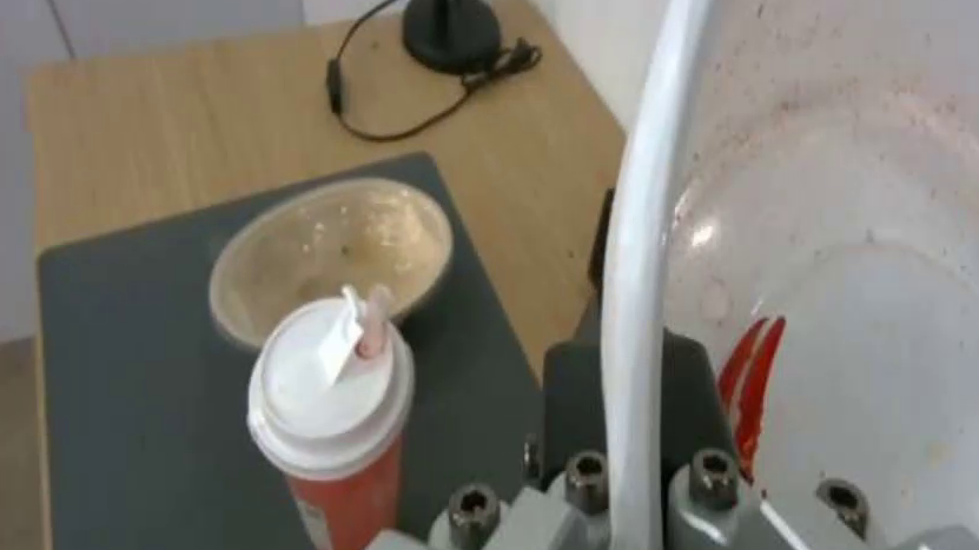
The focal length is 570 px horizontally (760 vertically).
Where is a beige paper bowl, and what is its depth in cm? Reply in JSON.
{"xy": [332, 247], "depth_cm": 57.5}
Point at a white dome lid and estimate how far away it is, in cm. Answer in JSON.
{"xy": [332, 425], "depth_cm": 31.0}
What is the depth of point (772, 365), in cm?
18.0
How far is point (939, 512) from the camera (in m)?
0.184
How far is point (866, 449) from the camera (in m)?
0.184
